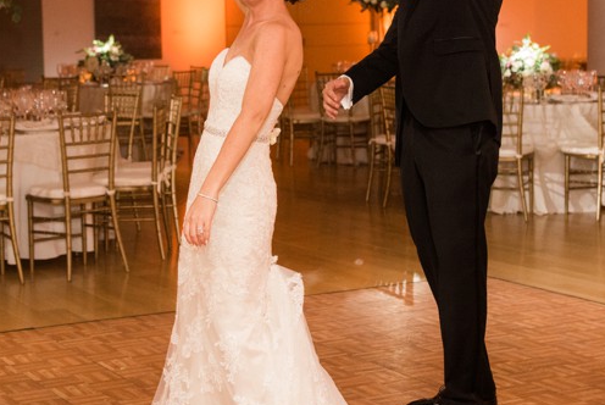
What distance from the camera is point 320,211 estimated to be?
9972 mm

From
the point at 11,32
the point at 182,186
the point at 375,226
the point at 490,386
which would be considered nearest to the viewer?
the point at 490,386

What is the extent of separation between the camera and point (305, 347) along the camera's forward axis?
3853mm

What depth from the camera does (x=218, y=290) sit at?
387 centimetres

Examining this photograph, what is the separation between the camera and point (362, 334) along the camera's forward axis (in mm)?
5926

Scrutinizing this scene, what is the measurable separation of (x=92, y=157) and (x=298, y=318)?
4.24m

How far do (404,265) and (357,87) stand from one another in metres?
3.43

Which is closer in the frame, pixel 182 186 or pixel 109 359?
pixel 109 359

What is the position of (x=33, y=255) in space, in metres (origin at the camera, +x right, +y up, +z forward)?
(-1.63, -0.32, 7.79)

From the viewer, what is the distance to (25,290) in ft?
23.7

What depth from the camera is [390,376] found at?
17.0ft

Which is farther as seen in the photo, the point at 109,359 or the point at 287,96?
the point at 109,359

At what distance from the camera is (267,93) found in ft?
12.4

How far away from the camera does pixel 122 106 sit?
10218mm

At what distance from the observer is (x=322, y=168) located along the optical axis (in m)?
12.9

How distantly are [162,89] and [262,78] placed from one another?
9880mm

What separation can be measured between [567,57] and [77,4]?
7.61 meters

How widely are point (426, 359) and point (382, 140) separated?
496 centimetres

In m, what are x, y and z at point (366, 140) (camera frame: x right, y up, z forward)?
(0.66, 0.63, 12.97)

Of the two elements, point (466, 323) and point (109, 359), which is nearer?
point (466, 323)

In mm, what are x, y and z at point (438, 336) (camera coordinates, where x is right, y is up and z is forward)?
(629, -617, 5862)

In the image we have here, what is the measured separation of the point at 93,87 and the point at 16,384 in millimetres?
8532

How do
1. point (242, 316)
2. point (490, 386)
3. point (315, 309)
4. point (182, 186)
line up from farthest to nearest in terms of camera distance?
1. point (182, 186)
2. point (315, 309)
3. point (490, 386)
4. point (242, 316)
